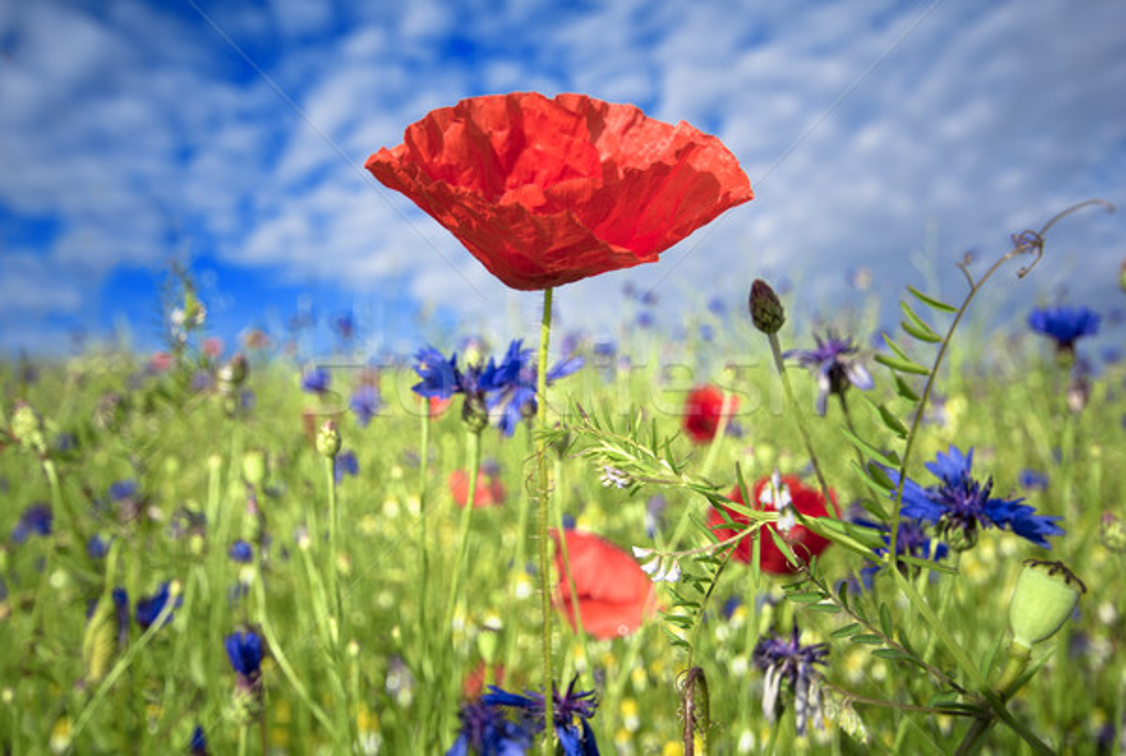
**Question:** How much distance separates the camera from the red poppy flower at x=562, y=182 in millimeters? Answer in JSON.
**Answer:** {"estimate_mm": 141}

**Question:** How much farther into the scene does the blue cornflower at x=969, y=505 lie than the green seed pod at x=1042, y=601 in millimeters? Answer in JSON.
**Answer:** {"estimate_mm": 54}

**Question:** What's the depth to the spot at x=515, y=162 in millimeters? Answer in JSON.
**Answer:** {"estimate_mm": 161}

**Question:** How far from the blue cornflower at x=969, y=505 is the red poppy flower at x=562, y=182 in millimeters? Answer in JSON.
**Answer:** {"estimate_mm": 117}

**Question:** How far is the spot at x=608, y=203 from me, looking through this camera in millimeters? Answer in JSON.
**Answer:** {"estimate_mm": 147}

**Question:** Distance of the spot at x=608, y=203 relative to the green seed pod at x=1042, y=601 in millimeters? Answer in JSON.
**Answer:** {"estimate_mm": 97}

**Question:** Find the depth of the spot at x=502, y=145. Measure in millimeters. Answer in JSON.
**Answer:** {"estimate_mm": 159}

**Question:** So is the spot at x=592, y=197 further from the camera than 300 millimetres, would you say? Answer in JSON.
**Answer:** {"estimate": false}

